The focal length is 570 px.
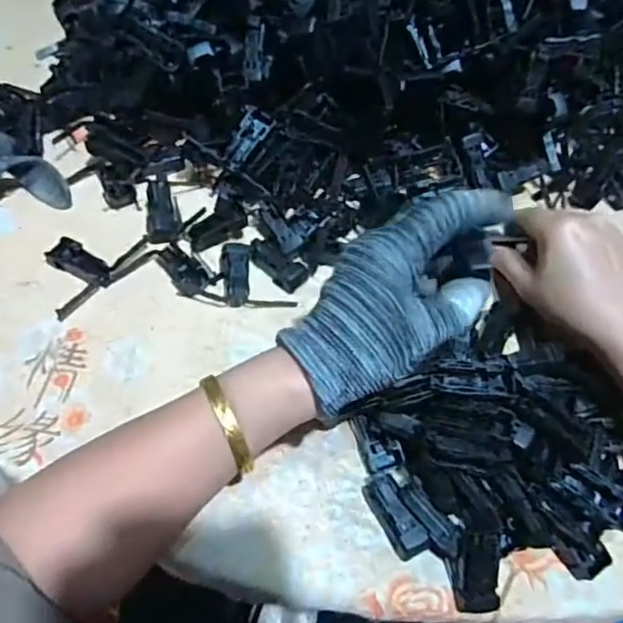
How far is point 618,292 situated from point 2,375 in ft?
1.289

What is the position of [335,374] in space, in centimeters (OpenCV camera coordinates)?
(1.2, 3.0, 27.6)

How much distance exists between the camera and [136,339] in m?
0.388

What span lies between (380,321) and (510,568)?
174 millimetres

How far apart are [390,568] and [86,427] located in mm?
199

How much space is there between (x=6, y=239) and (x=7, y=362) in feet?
0.334

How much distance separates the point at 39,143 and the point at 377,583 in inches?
16.47

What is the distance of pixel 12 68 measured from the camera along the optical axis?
53.2 cm

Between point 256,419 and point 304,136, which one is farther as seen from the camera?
point 304,136

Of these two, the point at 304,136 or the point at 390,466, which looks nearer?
the point at 390,466

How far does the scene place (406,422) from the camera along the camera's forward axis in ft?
1.116

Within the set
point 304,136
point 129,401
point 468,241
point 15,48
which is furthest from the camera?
point 15,48

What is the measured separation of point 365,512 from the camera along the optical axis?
339mm

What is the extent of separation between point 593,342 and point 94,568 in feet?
1.019

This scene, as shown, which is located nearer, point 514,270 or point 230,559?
point 230,559

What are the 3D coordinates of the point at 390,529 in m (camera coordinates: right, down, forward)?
(0.045, 0.125, 0.330)

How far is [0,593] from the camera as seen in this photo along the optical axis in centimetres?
24.4

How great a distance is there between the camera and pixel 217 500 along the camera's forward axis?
33.2 cm

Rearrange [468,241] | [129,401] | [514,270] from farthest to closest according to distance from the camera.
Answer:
1. [514,270]
2. [129,401]
3. [468,241]

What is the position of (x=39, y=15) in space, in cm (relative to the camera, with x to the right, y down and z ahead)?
(-27.5, -29.9, 57.8)

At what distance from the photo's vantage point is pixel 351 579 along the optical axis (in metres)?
0.317

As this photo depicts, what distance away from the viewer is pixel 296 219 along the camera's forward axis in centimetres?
45.0

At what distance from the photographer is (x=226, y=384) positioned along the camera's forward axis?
0.956 feet
